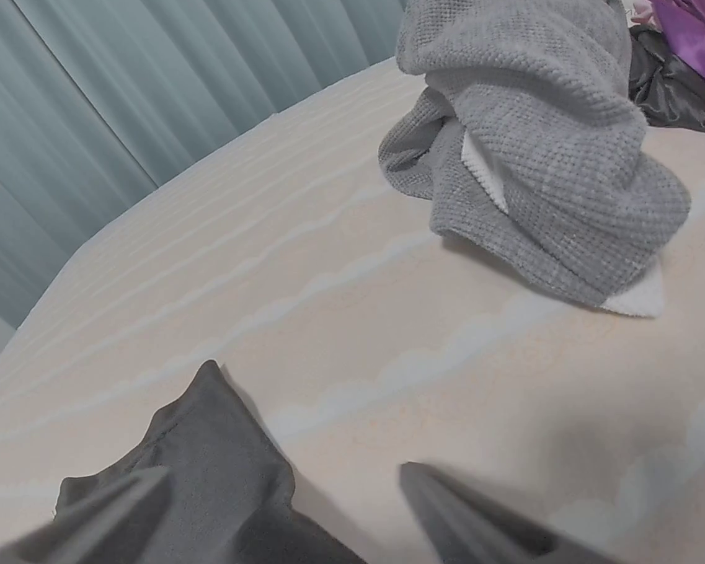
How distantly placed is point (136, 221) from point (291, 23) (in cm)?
87.1

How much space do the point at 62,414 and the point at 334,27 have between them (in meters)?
1.305

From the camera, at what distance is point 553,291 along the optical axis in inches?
4.77

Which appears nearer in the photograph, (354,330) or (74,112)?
(354,330)

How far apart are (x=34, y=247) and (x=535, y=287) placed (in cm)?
200.8

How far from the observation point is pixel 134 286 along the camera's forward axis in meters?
0.332

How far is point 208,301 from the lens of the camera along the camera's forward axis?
22.9 centimetres

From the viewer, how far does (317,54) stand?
1.024 m

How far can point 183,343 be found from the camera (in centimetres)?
20.2

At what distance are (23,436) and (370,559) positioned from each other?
1.183 feet

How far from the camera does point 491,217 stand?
13.4cm

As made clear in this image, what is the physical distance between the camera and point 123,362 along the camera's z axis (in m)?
0.216

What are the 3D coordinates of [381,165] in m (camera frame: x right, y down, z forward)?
(0.025, -0.093, 0.255)

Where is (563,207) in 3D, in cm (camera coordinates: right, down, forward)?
(7.1, -2.5, 10.1)

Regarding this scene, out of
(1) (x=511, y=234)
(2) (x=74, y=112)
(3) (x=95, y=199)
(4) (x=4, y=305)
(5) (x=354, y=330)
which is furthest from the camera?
(4) (x=4, y=305)

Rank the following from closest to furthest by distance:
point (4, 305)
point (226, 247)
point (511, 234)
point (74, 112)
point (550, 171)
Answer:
point (550, 171) → point (511, 234) → point (226, 247) → point (74, 112) → point (4, 305)

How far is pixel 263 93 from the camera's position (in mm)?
1061

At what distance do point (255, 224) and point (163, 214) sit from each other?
391 millimetres

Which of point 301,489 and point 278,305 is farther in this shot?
point 278,305

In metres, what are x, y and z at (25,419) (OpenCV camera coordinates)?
(-0.349, 0.149, 0.214)

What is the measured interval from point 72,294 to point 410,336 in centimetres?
67.6

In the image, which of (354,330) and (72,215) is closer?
(354,330)

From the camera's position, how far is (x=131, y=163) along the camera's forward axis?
1.079 metres
